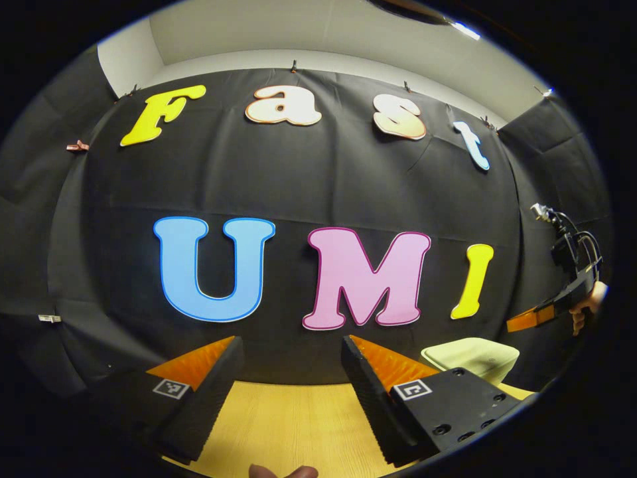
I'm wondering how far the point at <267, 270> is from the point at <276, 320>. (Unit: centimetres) Looks like 16 cm.
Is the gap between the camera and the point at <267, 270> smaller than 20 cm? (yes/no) No
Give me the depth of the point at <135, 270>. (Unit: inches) About 17 in from the camera.
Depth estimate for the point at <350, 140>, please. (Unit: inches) That's 24 in.
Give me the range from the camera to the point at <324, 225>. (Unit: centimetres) I'd estimate 54 cm.
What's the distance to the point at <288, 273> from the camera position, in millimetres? It's about 517 mm away.
